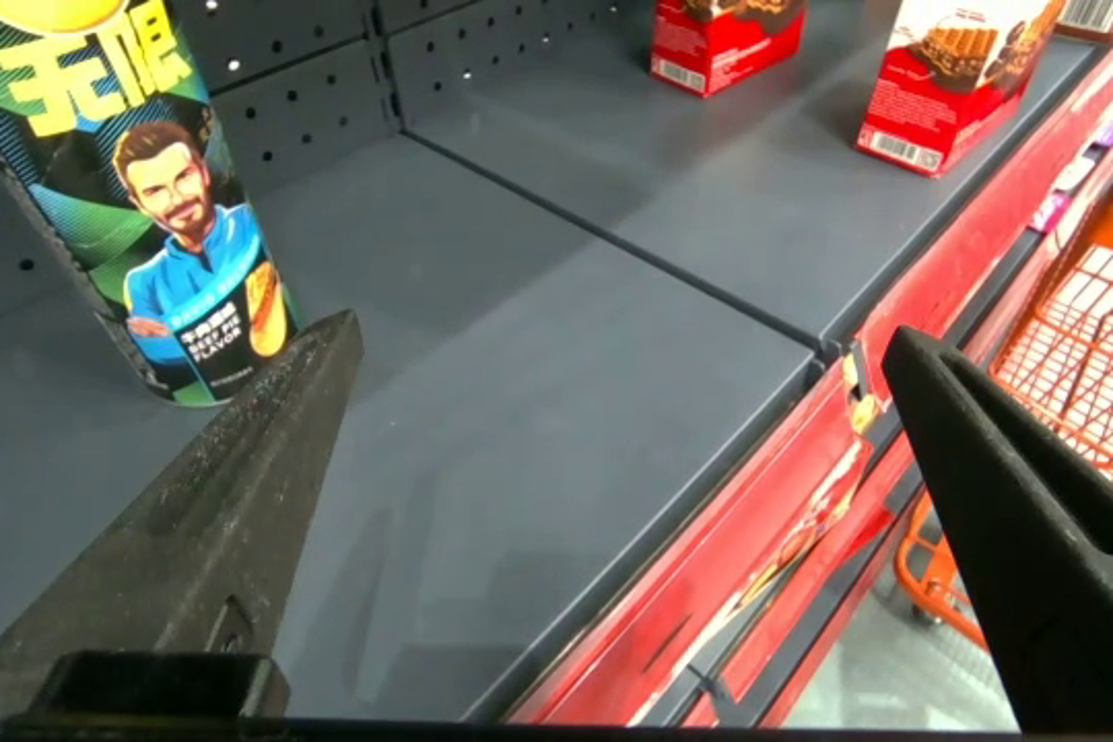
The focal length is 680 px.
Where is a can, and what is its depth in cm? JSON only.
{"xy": [66, 73], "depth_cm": 18.9}
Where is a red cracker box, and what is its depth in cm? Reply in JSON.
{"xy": [722, 38], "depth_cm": 43.7}
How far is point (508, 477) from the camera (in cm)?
25.5
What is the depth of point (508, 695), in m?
0.208
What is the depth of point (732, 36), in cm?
44.2
